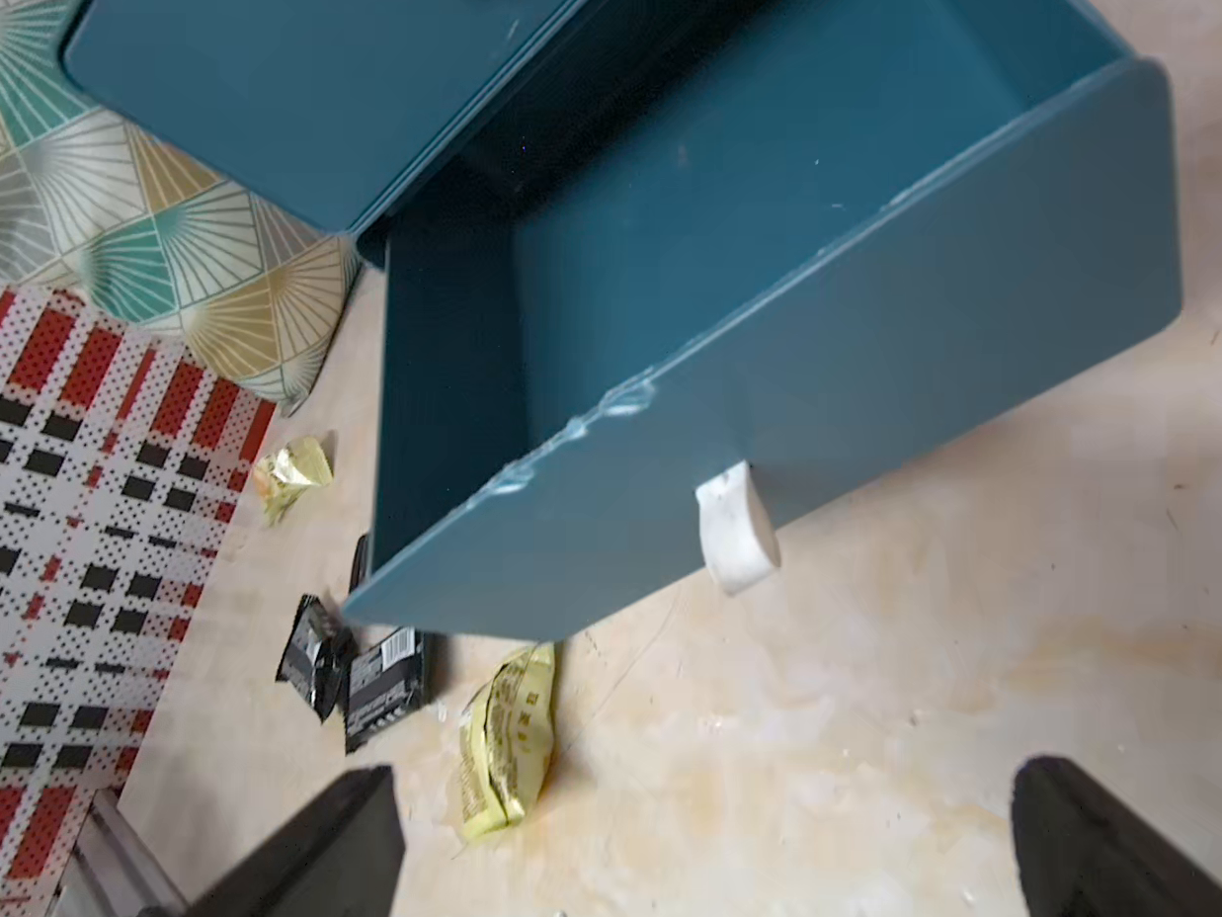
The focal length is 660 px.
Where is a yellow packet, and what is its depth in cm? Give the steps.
Position in the image: (510, 709)
Opposite edges: (462, 740), (553, 743)
Size in the image = sqrt((553 - 462)^2 + (743 - 740)^2) = 91 px
Real size ≈ 3.8 cm
Distance = focal length * real size / size in the image = 660 * 3.8 / 91 = 27.6 cm
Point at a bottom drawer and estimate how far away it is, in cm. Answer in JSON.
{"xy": [859, 232], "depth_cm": 9.8}
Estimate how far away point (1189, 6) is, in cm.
23.2
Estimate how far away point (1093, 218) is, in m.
0.103
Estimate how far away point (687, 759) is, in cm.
25.2
